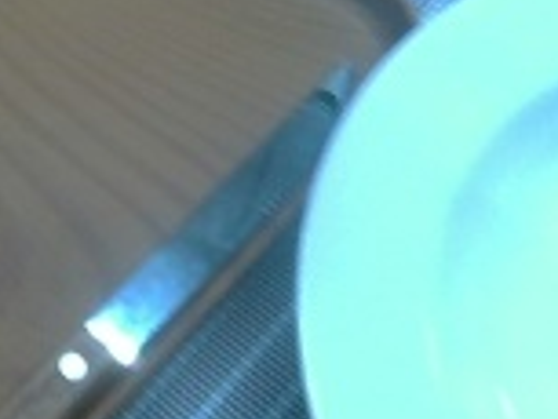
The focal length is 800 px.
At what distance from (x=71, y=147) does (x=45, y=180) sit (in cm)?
1.2

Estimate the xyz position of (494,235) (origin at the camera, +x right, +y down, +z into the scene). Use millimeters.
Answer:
(49, 6, 199)

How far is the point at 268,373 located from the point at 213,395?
14 mm

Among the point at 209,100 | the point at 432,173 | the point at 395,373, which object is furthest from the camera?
the point at 209,100

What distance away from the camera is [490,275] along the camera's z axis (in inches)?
7.75

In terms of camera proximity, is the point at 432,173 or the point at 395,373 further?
the point at 432,173

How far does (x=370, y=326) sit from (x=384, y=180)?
1.37 inches

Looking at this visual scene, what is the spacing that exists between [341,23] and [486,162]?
0.070 metres

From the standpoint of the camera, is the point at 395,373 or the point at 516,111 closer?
the point at 395,373

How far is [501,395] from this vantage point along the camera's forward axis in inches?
7.33

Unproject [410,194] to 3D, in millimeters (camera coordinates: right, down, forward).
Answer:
(28, -3, 186)

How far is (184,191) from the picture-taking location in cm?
21.3

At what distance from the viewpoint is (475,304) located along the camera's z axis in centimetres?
19.2

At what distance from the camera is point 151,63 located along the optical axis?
23.3 cm

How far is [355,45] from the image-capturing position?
0.787 feet

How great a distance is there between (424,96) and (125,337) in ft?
0.300

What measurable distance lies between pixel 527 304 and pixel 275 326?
0.058m

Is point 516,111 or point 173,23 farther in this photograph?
point 173,23

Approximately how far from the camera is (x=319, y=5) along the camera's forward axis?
246 millimetres

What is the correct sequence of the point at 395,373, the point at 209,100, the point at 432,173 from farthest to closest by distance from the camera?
the point at 209,100 → the point at 432,173 → the point at 395,373

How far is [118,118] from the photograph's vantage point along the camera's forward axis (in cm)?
22.2

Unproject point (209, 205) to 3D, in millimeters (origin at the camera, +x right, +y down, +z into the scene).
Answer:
(-19, -1, 211)

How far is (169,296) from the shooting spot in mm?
197
